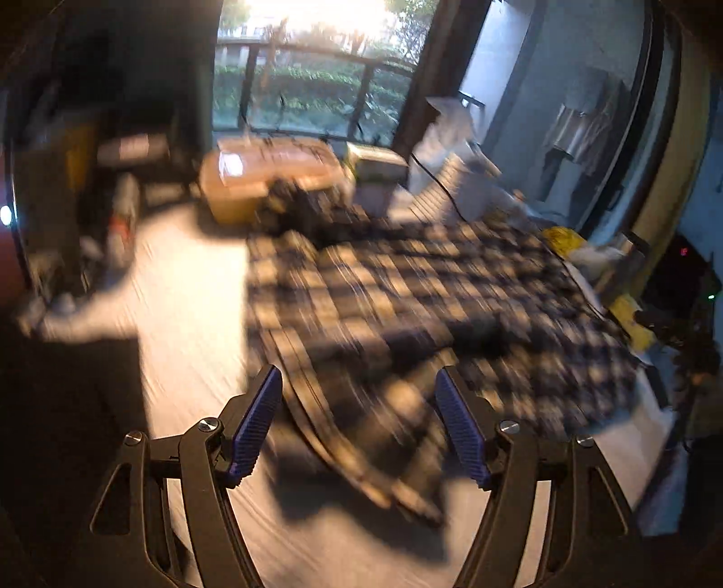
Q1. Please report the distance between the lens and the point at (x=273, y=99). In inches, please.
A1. ~58.6in

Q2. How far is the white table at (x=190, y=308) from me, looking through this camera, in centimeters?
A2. ~20.3cm

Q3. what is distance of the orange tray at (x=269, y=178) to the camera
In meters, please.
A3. ~0.275m

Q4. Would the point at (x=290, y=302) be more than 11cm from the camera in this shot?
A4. yes

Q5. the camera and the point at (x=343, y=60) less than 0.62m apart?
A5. no

